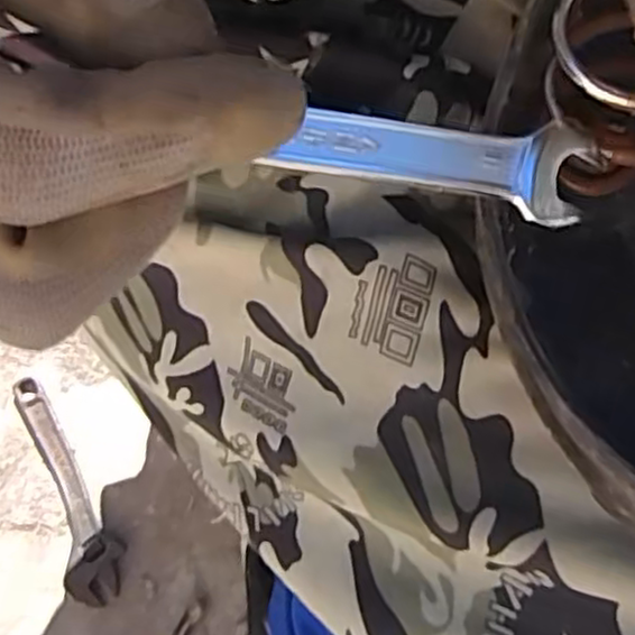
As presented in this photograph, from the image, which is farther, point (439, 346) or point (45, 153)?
point (439, 346)

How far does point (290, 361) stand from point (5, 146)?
119 mm

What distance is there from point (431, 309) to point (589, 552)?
0.075 m

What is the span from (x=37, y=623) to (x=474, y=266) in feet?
1.723

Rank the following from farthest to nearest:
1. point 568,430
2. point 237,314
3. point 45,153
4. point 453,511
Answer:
point 237,314, point 453,511, point 568,430, point 45,153

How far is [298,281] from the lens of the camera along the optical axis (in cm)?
22.3

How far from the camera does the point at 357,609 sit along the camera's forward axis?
0.226 meters

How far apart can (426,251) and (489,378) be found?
0.039 m

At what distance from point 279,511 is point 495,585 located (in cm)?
7.7

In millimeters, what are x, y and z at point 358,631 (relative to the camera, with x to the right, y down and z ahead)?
(12, 93, 226)

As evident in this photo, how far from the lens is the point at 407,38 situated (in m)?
0.241

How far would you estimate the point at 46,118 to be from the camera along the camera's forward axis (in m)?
0.124

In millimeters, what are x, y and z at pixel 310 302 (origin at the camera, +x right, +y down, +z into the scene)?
(-2, -4, 223)

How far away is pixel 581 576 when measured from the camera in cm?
18.2

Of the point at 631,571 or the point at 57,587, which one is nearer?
the point at 631,571

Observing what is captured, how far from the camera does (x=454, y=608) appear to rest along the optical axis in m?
0.210

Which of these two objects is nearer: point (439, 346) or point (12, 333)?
point (12, 333)

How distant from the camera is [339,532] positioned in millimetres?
238

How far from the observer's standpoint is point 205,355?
0.240 meters

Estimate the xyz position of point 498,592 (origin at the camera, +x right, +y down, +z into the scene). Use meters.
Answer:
(0.049, 0.074, 0.205)

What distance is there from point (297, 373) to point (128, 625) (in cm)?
45.0

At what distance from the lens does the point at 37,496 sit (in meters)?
0.629

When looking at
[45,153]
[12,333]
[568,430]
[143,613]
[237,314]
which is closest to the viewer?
[45,153]
